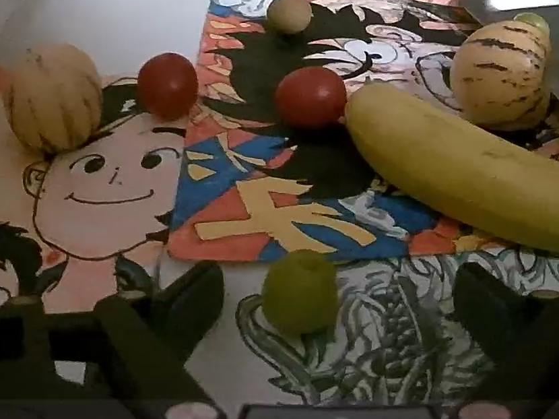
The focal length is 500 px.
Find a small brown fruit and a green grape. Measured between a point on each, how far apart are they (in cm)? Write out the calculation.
Small brown fruit: at (288, 12), depth ≈ 29.8 cm
Green grape: at (302, 289), depth ≈ 14.4 cm
Gap in the image plane ≈ 12.8 cm
Depth gap = 29.8 − 14.4 = 15.4 cm
Straight-line distance = √(gap in the image plane² + depth gap²) = √(12.8² + 15.4²) = 20.0 cm
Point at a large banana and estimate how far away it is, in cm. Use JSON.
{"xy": [482, 178], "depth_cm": 17.7}
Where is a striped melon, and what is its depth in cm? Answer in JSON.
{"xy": [502, 74], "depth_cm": 21.2}
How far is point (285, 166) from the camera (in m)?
0.216
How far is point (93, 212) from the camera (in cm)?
19.0
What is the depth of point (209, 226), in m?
0.184
